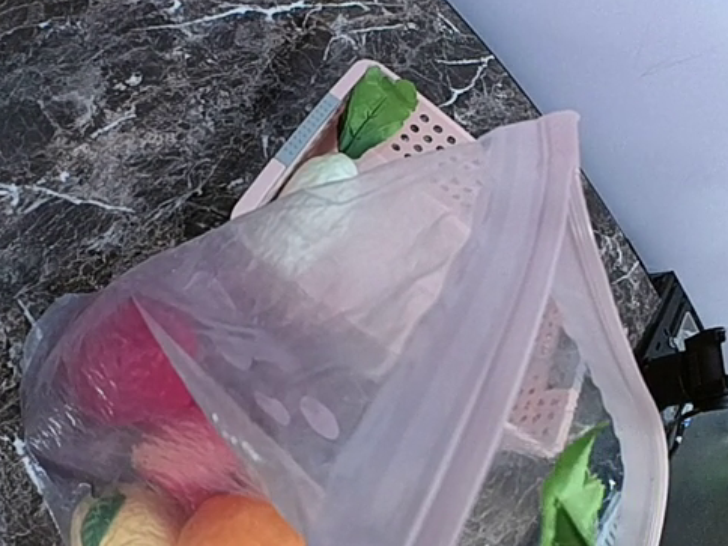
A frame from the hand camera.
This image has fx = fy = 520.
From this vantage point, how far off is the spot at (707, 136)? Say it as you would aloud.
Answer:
Five hundred fifty-nine millimetres
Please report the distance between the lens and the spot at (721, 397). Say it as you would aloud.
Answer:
Four hundred forty-seven millimetres
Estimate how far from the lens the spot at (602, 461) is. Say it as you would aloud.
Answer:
Four hundred eighty-eight millimetres
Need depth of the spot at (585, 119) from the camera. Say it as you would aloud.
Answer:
Six hundred sixty-seven millimetres
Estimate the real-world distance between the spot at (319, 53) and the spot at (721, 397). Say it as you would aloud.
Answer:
Five hundred fifty-four millimetres
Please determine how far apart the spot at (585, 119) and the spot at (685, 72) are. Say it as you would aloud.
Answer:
One hundred sixty-four millimetres
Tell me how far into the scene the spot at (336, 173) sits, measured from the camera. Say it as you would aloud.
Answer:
Three hundred eighty-two millimetres
